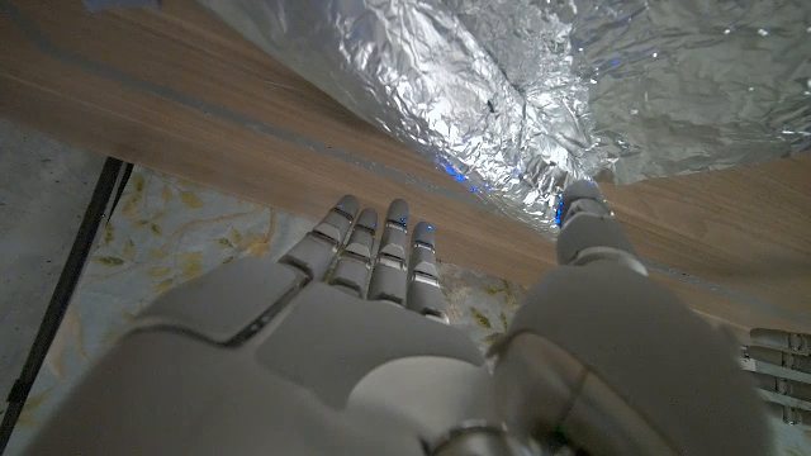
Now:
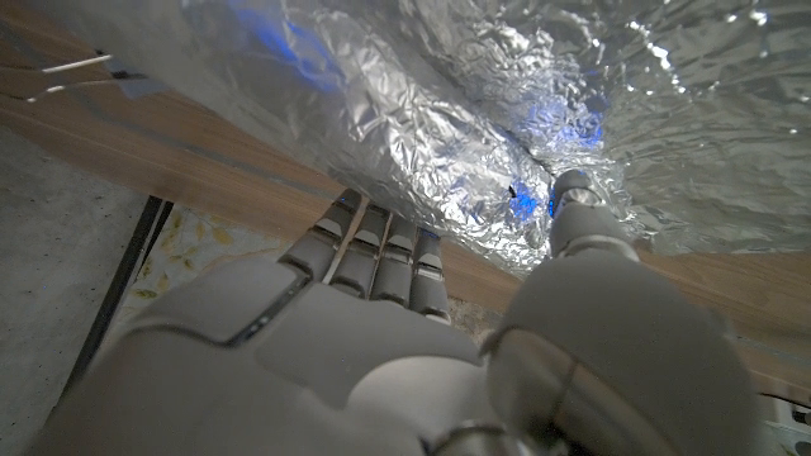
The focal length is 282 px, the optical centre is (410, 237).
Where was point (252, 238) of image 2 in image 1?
[226, 203]
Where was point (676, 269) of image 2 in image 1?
[632, 203]
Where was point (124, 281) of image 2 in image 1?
[84, 252]
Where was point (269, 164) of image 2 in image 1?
[245, 106]
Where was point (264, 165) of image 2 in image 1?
[239, 108]
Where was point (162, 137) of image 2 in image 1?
[124, 76]
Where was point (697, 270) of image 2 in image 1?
[650, 202]
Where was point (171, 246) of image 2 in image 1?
[135, 210]
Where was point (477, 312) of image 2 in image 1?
[454, 272]
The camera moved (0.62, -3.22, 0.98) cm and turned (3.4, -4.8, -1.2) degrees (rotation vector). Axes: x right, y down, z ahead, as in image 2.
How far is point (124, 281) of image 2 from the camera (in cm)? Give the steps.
Same point in image 1: (84, 252)
Lens distortion: small
Without the rotation = (84, 252) rotated by (-3.4, 4.8, 1.2) degrees = (133, 261)
Shift in y = 261 - 281 = -20 px
Pixels from centre = 261 - 237 = 24 px
Depth = (focal length * move down - pixels from centre * move ahead) / shift = (282 * (-3.22) - 24 * 0.98) / (-20) = (-908.04 - 23.52) / (-20) = -931.56 / (-20) = 46.6 cm
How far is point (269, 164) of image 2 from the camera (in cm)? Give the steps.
Same point in image 1: (245, 106)
Lens distortion: small, but non-square pixels can throw off triangulation
Depth by eye ≈ 25.3 cm
